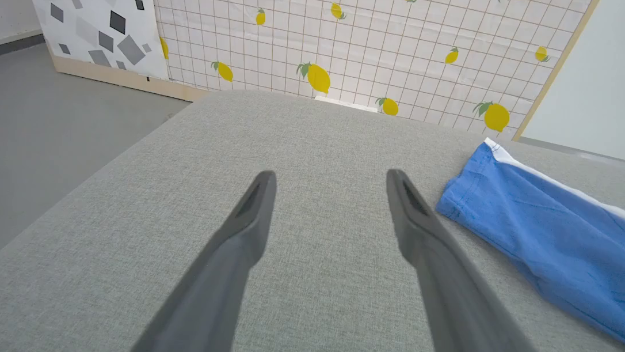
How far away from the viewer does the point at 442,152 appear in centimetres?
34.8

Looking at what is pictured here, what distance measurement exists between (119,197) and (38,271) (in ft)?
0.257

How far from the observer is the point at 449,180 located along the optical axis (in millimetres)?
282

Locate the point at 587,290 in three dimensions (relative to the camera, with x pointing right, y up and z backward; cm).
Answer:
(19.5, -8.2, -19.0)

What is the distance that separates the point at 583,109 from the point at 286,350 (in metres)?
1.292

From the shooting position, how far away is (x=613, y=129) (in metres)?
0.950

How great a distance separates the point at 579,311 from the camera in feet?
0.629

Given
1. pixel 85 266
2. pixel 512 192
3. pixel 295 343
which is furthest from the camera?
pixel 512 192

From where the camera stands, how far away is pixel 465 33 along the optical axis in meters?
0.731

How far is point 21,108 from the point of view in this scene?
37.58 inches

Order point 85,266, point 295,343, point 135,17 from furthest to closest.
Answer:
point 135,17 > point 85,266 > point 295,343

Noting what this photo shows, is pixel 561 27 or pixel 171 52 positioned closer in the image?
pixel 561 27

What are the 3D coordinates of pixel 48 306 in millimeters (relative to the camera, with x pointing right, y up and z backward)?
(-173, -85, -183)

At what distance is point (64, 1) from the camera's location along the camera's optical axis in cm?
92.8

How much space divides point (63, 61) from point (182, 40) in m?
0.606

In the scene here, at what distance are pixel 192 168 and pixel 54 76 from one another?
135.0 cm

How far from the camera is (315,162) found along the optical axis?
1.006 feet

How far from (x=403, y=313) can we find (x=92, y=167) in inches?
35.63

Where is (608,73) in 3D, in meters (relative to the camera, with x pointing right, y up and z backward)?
(0.987, 0.339, -0.844)

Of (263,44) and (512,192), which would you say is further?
(263,44)

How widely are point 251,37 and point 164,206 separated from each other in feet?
2.561

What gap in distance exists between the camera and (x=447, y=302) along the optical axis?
2.43 inches

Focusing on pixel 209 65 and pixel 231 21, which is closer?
pixel 231 21
